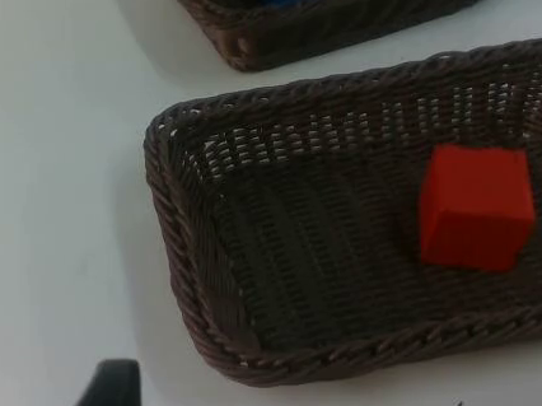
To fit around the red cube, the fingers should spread 6.2 centimetres.
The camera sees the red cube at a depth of 41.8 centimetres.
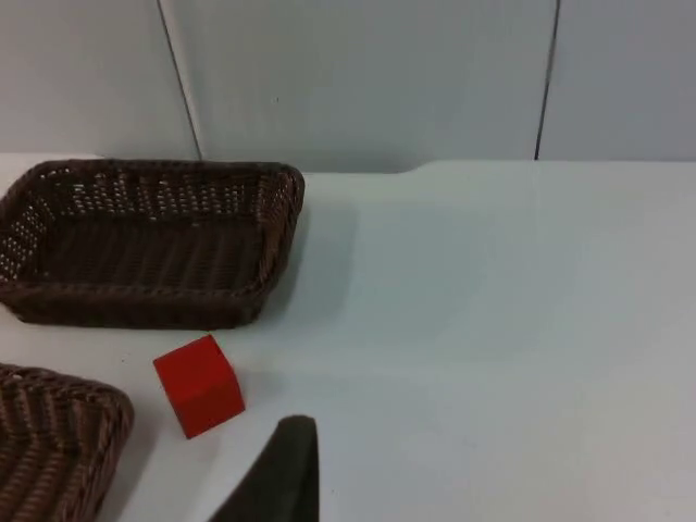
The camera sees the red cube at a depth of 49.1 centimetres.
